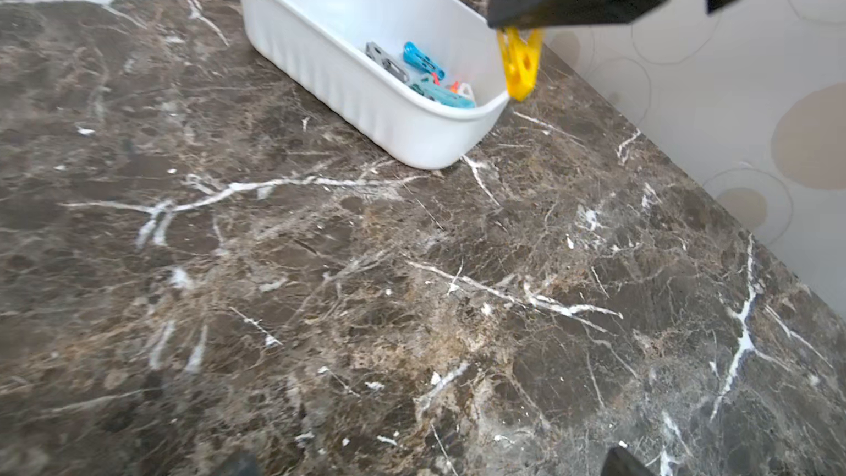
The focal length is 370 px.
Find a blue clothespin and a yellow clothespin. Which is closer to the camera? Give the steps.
Blue clothespin: pixel (416, 57), depth ≈ 37.4 cm
Yellow clothespin: pixel (522, 52), depth ≈ 20.6 cm
Comparison: 20.6 < 37.4
Closer to the camera: yellow clothespin
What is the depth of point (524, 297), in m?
0.270
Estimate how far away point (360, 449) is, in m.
0.184
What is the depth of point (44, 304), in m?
0.176
